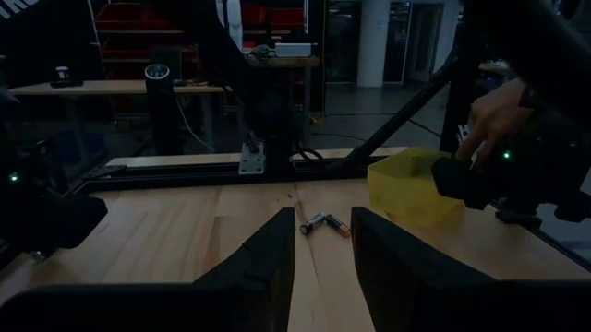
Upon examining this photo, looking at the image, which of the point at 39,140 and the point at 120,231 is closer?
the point at 120,231

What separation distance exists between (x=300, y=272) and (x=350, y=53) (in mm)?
5237

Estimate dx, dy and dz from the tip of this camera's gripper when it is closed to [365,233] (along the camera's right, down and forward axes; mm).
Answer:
(10, 0, -23)

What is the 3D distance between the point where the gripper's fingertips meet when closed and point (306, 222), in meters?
0.34

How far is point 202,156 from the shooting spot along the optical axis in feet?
2.31

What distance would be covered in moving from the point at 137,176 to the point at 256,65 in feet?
6.46

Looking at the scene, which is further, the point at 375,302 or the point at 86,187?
the point at 86,187

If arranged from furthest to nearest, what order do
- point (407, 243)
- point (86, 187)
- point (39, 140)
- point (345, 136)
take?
point (345, 136)
point (39, 140)
point (86, 187)
point (407, 243)

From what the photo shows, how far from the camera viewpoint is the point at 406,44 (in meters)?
5.17

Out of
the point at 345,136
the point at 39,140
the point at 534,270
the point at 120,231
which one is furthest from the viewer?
the point at 345,136

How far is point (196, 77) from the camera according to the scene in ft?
9.35

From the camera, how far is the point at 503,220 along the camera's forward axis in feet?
1.52

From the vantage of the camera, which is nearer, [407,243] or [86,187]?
[407,243]

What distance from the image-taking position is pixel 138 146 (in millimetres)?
3247

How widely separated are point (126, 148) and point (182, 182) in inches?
120.11

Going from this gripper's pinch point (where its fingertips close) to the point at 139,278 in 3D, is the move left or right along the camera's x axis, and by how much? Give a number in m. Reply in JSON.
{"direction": "left", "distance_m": 0.196}

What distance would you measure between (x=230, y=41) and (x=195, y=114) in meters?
2.85

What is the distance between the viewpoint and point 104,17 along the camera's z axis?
3193mm

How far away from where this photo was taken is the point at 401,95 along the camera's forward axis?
16.723ft

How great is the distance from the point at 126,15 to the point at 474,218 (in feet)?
12.81

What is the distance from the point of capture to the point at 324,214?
0.46 metres

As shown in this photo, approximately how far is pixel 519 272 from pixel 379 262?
39.0cm

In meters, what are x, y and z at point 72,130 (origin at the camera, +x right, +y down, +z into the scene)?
(-2.150, -0.368, 2.829)

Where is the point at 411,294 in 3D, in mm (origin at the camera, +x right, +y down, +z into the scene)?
(24, 26, 62)

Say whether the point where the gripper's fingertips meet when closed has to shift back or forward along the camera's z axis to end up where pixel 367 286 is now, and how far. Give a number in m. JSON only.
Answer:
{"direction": "back", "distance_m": 0.022}

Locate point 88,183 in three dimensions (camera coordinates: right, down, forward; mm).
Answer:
(-387, 26, 548)

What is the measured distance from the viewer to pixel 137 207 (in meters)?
0.50
